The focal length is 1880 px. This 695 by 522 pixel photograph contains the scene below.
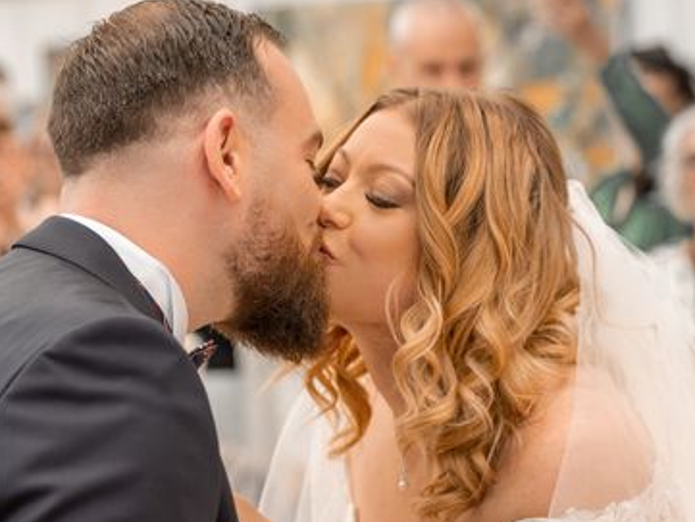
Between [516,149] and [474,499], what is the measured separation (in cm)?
44

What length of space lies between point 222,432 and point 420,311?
376cm

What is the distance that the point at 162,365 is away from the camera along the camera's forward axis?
1.56 m

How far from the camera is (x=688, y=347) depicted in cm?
259

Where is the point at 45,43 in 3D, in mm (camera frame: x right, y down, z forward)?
(-1436, -1034, 8906)

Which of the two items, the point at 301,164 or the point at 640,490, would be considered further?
the point at 640,490

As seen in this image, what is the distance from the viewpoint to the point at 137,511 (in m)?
1.49

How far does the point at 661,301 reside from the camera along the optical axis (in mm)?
2587

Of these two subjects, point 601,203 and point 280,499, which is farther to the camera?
point 601,203

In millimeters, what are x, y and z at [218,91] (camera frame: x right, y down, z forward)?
(-123, -161, 1788)

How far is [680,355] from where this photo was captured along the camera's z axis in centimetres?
257

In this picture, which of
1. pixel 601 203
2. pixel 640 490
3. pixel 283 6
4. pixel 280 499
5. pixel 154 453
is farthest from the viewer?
pixel 283 6

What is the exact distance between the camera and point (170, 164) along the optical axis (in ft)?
5.80

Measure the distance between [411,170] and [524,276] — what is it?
19cm

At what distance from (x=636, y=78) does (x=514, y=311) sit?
2744 millimetres

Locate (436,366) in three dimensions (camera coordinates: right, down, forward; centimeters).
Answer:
(11, 13, 229)

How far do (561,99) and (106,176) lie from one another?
476cm

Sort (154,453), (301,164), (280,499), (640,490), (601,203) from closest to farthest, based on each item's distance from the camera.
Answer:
(154,453) → (301,164) → (640,490) → (280,499) → (601,203)

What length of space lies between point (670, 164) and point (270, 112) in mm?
2935

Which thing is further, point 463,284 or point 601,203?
point 601,203

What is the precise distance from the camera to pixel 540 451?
2274mm

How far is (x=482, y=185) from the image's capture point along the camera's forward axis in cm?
231

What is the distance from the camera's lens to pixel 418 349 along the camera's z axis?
2276 mm
